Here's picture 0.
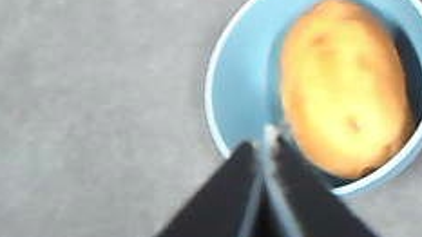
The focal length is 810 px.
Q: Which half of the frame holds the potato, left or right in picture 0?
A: right
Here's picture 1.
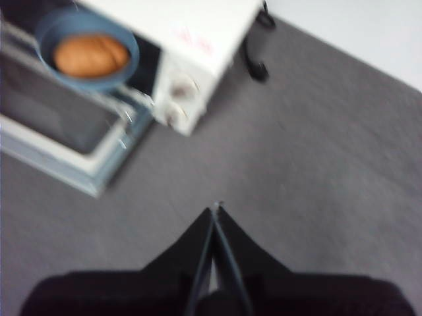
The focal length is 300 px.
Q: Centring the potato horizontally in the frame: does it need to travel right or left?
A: right
